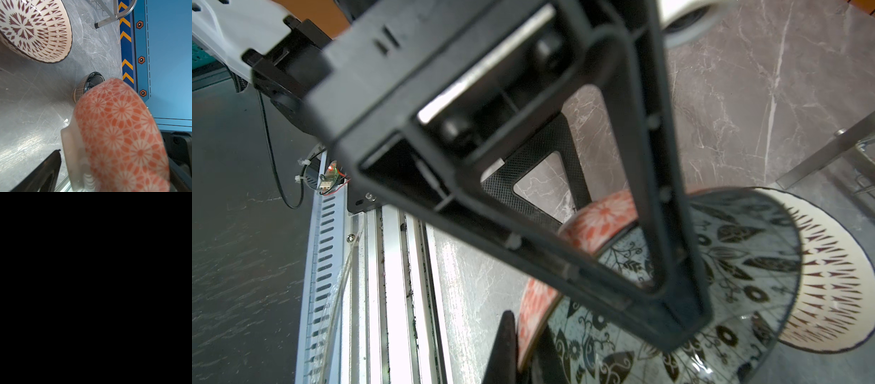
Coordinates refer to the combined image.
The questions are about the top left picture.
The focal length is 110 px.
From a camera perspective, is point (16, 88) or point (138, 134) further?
point (16, 88)

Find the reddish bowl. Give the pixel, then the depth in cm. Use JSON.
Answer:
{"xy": [120, 132], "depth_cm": 6.2}

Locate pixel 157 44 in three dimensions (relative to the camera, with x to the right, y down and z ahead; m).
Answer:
(0.359, -0.278, 0.580)

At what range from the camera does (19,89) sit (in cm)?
18.3

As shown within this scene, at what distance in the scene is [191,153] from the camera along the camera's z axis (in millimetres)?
107

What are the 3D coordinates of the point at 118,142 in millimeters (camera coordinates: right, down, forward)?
(13, 25, 61)

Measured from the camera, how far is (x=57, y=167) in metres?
0.092

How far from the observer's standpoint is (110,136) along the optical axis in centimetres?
6.4

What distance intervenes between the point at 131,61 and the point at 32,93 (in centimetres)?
61.5

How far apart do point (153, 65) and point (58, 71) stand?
568 mm

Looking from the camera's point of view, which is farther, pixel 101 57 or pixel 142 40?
pixel 142 40

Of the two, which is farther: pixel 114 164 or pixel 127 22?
pixel 127 22

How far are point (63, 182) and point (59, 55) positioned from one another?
0.249 m

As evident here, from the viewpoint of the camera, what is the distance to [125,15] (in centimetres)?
32.7

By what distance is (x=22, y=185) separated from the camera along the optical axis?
0.063 meters

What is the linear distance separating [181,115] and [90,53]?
585 mm

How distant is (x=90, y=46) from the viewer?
356 mm

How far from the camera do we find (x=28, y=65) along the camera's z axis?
0.195 meters
